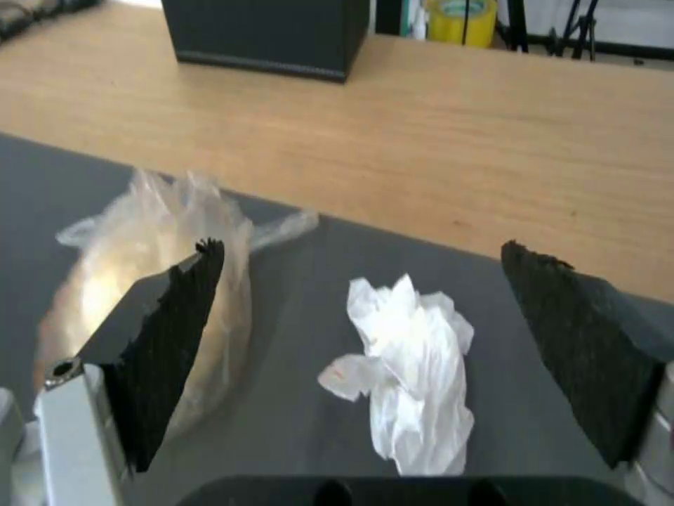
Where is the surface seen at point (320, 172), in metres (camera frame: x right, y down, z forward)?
(-0.014, -0.049, 0.273)

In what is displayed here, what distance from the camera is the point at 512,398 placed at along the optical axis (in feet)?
0.552

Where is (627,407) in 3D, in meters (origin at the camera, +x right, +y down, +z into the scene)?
(0.063, 0.025, 0.074)

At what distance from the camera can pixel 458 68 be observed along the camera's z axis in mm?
369

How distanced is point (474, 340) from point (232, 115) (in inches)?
10.25

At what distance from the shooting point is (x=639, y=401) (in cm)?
7.1

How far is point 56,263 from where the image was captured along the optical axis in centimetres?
21.8

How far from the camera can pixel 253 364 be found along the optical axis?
178 millimetres

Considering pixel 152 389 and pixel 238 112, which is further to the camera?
pixel 238 112

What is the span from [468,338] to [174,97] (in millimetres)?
327

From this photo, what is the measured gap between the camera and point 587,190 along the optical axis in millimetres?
257

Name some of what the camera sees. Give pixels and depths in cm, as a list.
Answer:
- crumpled white tissue (407, 365): 14.3 cm
- black box (267, 36): 35.0 cm

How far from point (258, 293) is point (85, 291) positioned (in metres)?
0.085

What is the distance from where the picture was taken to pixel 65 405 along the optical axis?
0.061 metres

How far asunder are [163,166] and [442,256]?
22.7 centimetres

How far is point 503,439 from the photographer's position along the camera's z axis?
0.158m

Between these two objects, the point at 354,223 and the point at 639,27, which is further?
the point at 639,27

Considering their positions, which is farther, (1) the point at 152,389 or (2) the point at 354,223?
(2) the point at 354,223
